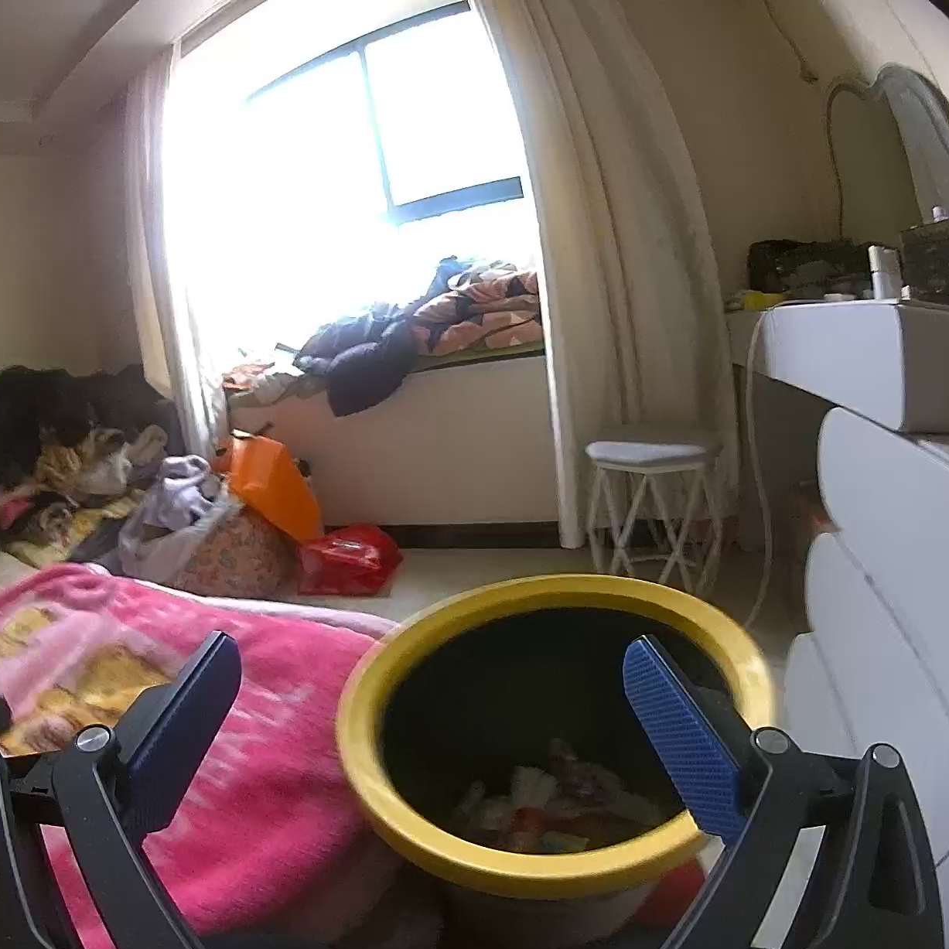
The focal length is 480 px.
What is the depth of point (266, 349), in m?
2.127
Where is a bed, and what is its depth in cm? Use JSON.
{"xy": [256, 722], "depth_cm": 30.8}
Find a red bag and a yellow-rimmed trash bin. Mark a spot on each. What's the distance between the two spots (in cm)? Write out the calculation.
Red bag: at (352, 558), depth ~ 154.8 cm
Yellow-rimmed trash bin: at (360, 783), depth ~ 21.3 cm
Gap in the image plane ~ 23.2 cm
Depth gap = 154.8 - 21.3 = 133.5 cm
Total distance = sqrt(gap in the image plane**2 + depth gap**2) = sqrt(23.2**2 + 133.5**2) = 135.5 cm
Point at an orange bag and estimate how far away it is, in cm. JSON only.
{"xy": [272, 478], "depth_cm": 155.6}
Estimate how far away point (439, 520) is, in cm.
170.8
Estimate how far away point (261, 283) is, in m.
2.343
